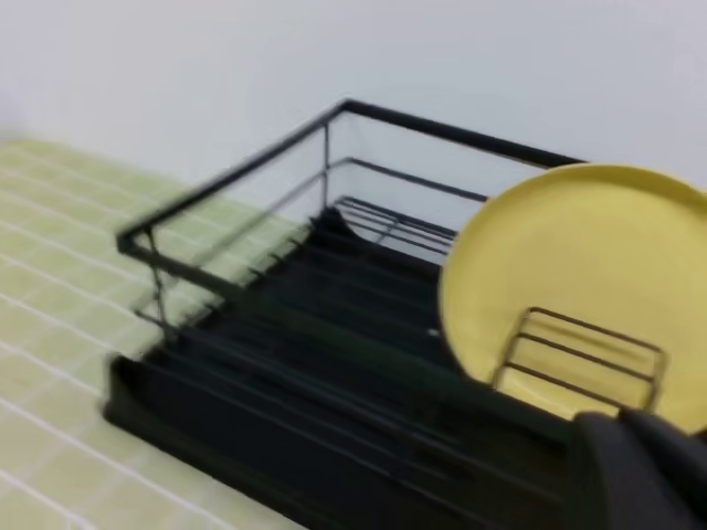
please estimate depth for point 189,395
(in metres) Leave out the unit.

0.442

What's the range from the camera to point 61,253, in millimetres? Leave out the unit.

576

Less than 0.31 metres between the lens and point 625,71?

No.

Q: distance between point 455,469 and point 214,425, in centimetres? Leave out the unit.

15.2

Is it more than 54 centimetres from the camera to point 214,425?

No.

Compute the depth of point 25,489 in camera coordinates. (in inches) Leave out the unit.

14.9

